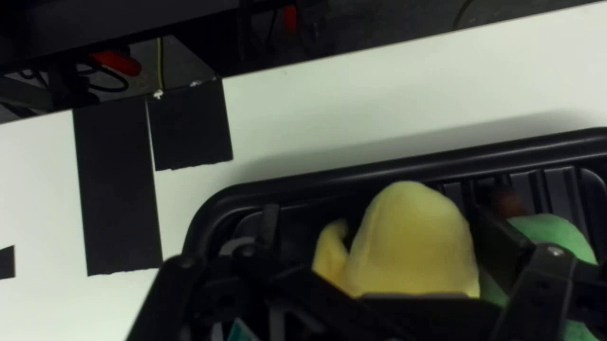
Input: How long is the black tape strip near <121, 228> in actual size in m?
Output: The physical length of the black tape strip near <121, 228> comes to roughly 0.108 m.
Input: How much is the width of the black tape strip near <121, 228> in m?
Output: The real width of the black tape strip near <121, 228> is roughly 0.049 m.
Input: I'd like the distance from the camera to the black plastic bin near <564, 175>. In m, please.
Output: The distance from the camera to the black plastic bin near <564, 175> is 0.185 m.
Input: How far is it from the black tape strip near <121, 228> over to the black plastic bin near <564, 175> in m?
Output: The black plastic bin near <564, 175> lies at a distance from the black tape strip near <121, 228> of about 0.258 m.
